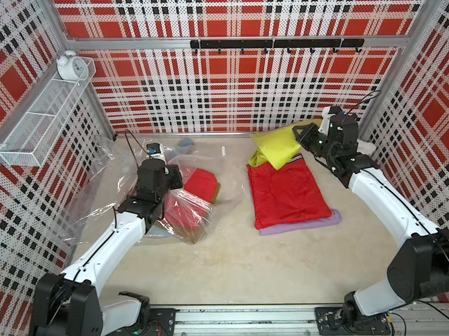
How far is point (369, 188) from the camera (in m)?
0.55
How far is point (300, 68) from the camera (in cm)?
103.0
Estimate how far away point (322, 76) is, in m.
1.06
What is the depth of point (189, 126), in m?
1.28
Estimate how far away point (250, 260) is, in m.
0.86
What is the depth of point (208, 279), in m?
0.83
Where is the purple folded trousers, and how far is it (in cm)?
(274, 230), 90.9 cm
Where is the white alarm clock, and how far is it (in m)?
(73, 67), 0.814 m
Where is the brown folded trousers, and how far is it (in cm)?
(192, 235), 83.0 cm
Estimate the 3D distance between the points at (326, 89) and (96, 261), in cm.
103.7
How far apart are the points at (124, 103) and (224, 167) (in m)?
0.55
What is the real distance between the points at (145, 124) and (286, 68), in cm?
68.8
